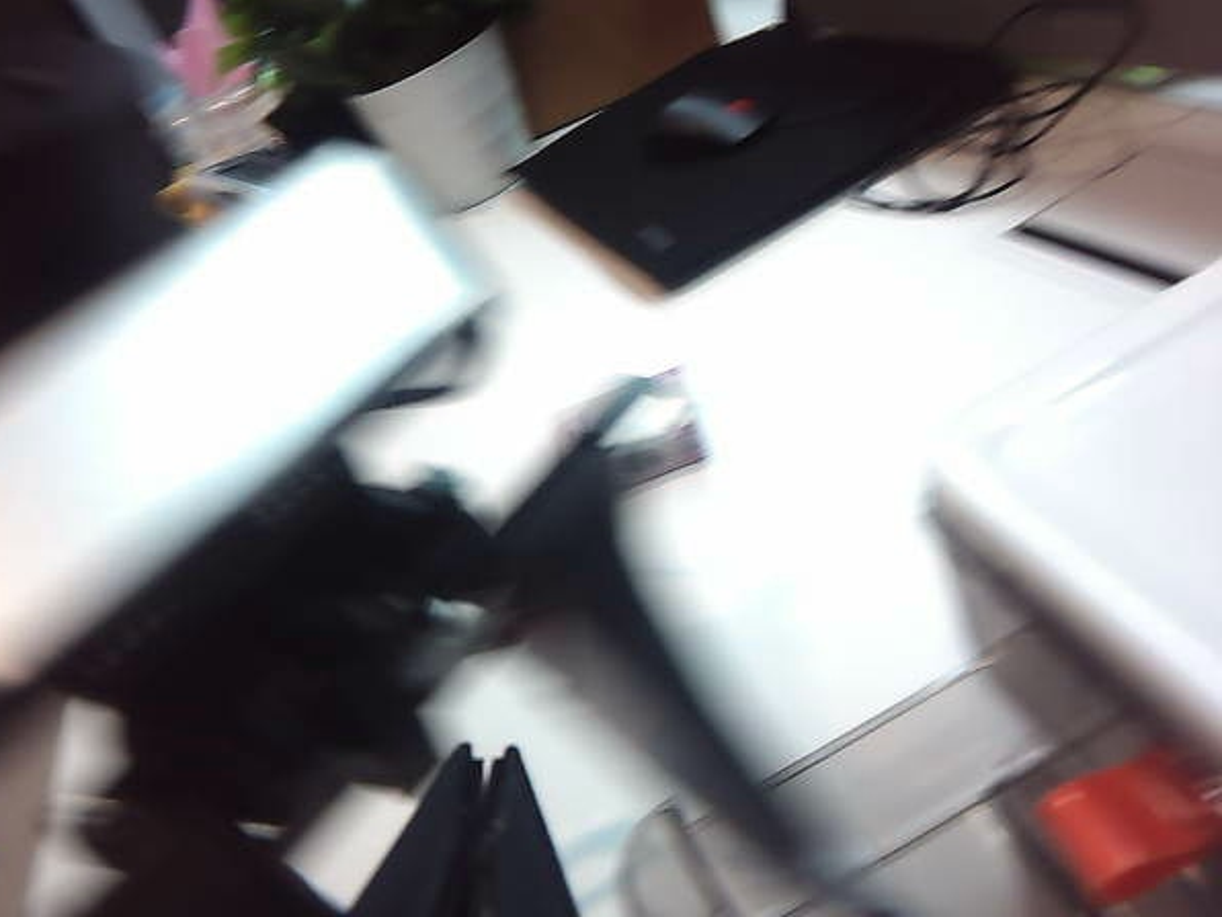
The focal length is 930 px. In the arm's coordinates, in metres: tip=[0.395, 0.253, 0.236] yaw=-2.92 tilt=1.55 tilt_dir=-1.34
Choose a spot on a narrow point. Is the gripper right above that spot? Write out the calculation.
Narrow point: pixel (482, 835)
Spot straight below the gripper: below the picture
Error right in the picture ≈ 0.001 m
Error up in the picture ≈ -0.006 m (measured in the arm's xy plane; from this camera angle, the point appears above the landing spot)
Picture right, in the arm's axes = (cos(yaw), sin(yaw)) = (cos(-2.92), sin(-2.92)) = (-0.976, -0.220)
Picture up, in the arm's axes = (-sin(yaw), cos(yaw)) = (0.220, -0.976)
Move = error right · picture right + error up · picture up = 0.001 · (-0.976, -0.220) + (-0.006) · (0.220, -0.976) = (-0.002, 0.006) m
Target = tip + move = (0.395, 0.253) + (-0.002, 0.006) = (0.393, 0.259) m
Length of the move = √((-0.002)² + 0.006²) = 0.006 m
Lined up (within 0.02 m)? 0.006 < 0.02, so yes
